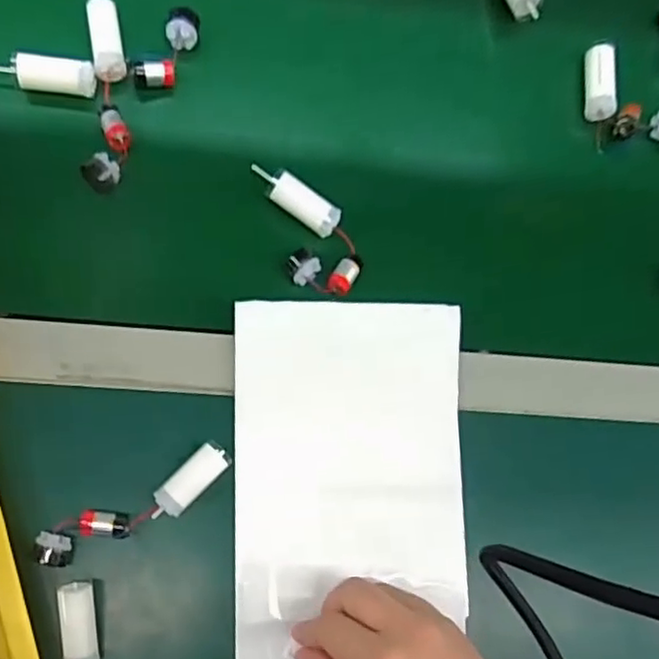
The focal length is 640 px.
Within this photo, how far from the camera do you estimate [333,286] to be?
0.456m

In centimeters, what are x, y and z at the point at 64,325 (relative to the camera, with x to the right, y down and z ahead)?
(-17.5, 0.2, 41.7)

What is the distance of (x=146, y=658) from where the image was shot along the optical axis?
0.366 m

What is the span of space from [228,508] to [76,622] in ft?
0.371

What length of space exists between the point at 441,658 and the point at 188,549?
0.169 m

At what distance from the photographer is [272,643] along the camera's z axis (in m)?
0.367

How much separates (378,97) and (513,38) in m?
0.111

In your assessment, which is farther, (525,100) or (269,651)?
(525,100)

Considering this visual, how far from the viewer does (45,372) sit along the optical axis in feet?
1.332

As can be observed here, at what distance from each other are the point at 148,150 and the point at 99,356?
0.147 m

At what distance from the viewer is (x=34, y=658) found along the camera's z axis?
32.0 centimetres

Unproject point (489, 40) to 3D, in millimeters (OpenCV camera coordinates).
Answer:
(123, -217, 580)

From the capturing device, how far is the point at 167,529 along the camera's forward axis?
38.4cm

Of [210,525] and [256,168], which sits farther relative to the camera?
[256,168]

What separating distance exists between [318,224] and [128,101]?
0.158m

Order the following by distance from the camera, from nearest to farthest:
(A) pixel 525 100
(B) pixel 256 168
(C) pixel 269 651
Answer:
(C) pixel 269 651, (B) pixel 256 168, (A) pixel 525 100

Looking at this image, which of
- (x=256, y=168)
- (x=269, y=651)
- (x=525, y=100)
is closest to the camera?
(x=269, y=651)

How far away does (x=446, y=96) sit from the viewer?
581mm

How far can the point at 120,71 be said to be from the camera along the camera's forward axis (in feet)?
1.570

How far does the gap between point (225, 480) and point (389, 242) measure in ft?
0.909

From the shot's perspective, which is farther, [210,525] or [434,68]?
[434,68]

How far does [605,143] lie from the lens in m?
0.540

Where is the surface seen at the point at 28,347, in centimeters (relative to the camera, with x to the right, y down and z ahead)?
(-19.7, 1.5, 40.8)
